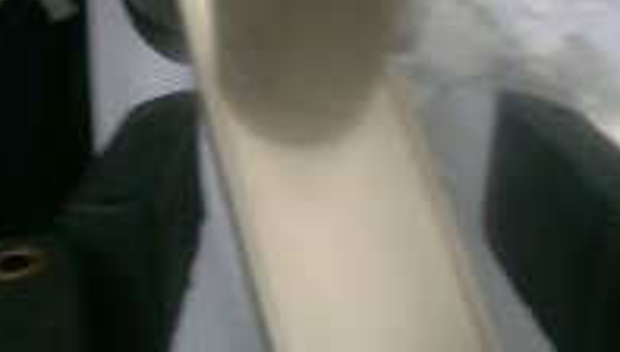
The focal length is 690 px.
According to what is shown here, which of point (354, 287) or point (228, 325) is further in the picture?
point (228, 325)

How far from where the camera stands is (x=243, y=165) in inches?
3.74

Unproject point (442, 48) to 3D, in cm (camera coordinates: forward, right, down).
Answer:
(24.6, 4.8, -4.6)

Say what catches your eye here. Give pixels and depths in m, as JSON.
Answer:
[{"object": "brush", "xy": [335, 221], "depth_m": 0.093}]

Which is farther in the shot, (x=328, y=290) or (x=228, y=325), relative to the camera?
(x=228, y=325)

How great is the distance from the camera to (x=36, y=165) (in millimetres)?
278

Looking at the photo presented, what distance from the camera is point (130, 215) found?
7.5cm

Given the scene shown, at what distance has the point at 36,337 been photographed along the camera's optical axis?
6.1 cm

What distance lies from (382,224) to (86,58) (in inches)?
9.45

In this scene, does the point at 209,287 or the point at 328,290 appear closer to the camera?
the point at 328,290

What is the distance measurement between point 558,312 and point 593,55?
184mm

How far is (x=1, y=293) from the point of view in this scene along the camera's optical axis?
6.6cm

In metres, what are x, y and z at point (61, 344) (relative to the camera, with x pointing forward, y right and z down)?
(0.061, -0.022, 0.015)

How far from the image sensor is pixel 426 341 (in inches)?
3.50

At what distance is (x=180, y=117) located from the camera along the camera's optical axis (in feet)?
0.313

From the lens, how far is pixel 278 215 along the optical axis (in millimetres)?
93

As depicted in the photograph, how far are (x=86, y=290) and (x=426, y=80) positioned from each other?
0.601 ft
